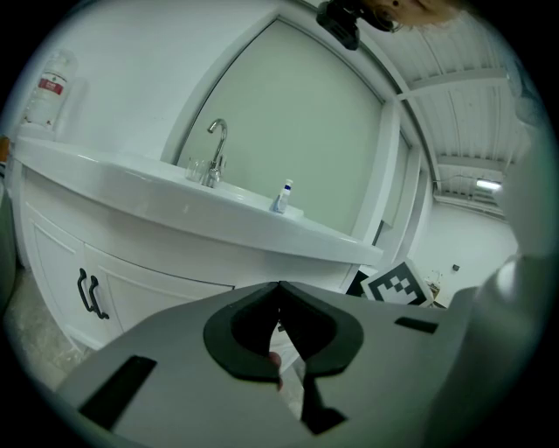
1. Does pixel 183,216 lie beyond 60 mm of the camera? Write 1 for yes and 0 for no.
1
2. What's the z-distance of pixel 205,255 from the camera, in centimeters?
~17.7 cm.
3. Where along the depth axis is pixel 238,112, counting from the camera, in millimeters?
~641 mm.
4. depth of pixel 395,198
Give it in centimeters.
~153.7 cm.
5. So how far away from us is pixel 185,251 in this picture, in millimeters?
~165 mm.
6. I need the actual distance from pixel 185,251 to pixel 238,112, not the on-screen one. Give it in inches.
~33.7 in.
